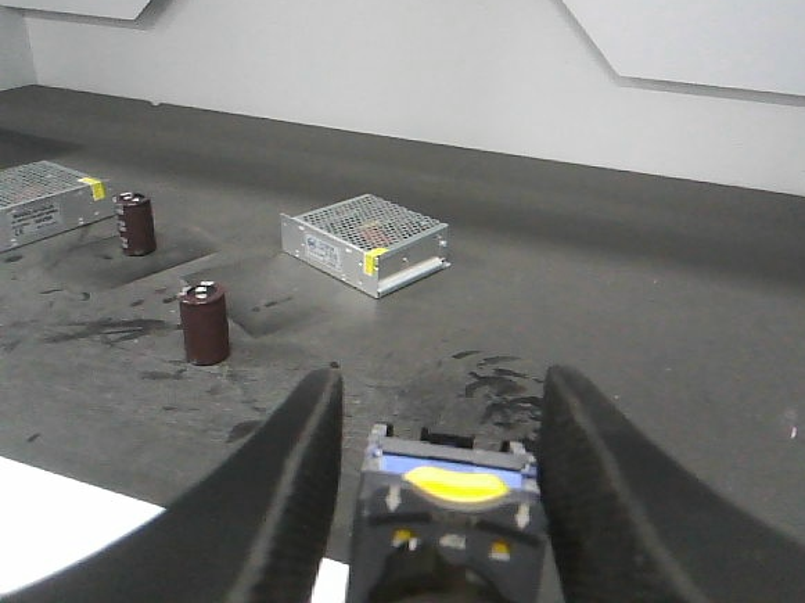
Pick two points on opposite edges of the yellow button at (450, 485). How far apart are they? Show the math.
Actual size ≈ 1.6 cm
Edge pixels: (407, 480), (508, 492)
Size in the image = √((508 − 407)² + (492 − 480)²) = 102 px
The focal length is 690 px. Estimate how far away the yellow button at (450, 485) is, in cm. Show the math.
Distance = focal length × actual size ÷ size in the image = 690 × 1.6 ÷ 102 = 10.8 cm
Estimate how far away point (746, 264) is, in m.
0.686
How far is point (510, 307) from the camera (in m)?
0.578
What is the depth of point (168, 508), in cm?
7.7
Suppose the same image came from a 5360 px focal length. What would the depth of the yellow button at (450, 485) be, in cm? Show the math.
Distance = focal length × actual size ÷ size in the image = 5360 × 1.6 ÷ 102 = 84.1 cm
